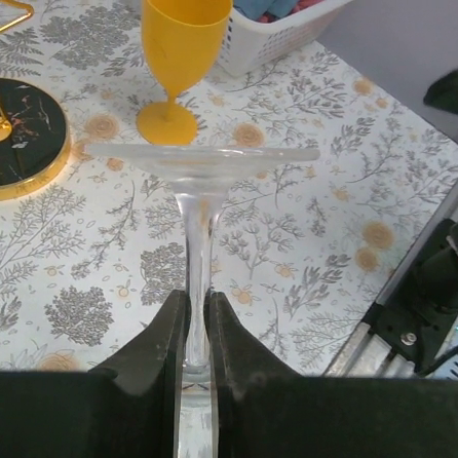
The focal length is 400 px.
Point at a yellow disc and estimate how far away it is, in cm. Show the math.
Pixel: (175, 128)
Endpoints: (137, 123), (196, 123)
Span in the image = 196 - 137 = 59 px
Physical span ~ 7.4 cm
Depth = focal length * physical span / span in the image = 400 * 7.4 / 59 = 50.2 cm
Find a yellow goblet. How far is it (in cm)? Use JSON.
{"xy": [184, 31], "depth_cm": 33.8}
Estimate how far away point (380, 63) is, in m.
0.632
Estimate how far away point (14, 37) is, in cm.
51.3
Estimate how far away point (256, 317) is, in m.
0.408
